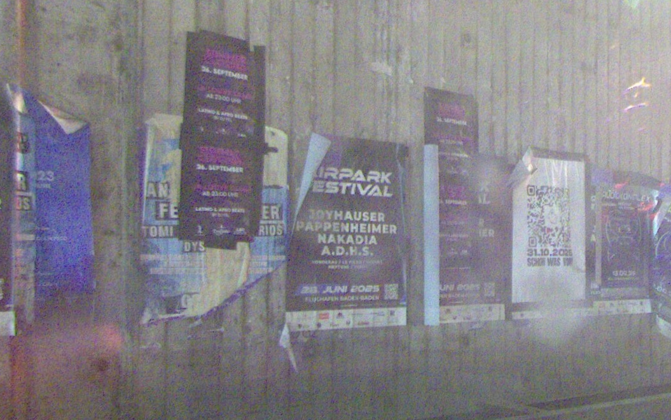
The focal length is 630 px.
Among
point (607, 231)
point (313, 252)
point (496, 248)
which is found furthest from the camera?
point (607, 231)

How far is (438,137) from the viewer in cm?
312

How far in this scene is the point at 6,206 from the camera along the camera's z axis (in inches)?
93.8

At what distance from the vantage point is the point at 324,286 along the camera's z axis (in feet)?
9.22

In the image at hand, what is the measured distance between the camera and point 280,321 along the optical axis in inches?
106

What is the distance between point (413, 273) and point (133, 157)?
1308 mm

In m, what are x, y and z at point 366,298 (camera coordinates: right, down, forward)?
(0.14, 0.39, 2.88)

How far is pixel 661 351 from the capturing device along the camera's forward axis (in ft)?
12.2

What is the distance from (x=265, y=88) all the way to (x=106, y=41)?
0.61 m

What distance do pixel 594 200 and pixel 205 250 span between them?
2245 millimetres

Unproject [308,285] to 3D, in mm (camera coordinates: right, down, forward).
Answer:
(-110, 319, 2769)

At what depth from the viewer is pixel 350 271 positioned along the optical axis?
9.42 feet

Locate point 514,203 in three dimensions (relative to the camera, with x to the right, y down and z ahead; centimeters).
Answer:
(97, -3, 329)

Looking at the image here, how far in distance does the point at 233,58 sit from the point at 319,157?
0.53 meters

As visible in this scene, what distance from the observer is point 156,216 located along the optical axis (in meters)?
2.54

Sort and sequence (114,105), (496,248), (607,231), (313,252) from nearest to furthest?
(114,105) < (313,252) < (496,248) < (607,231)

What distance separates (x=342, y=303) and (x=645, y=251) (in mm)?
2067

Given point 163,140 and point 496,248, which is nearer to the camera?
point 163,140

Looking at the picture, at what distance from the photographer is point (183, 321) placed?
99.8 inches

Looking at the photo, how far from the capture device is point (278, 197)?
9.11ft

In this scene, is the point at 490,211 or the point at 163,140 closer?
the point at 163,140

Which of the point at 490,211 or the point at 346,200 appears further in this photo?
the point at 490,211

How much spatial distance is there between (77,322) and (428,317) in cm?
148
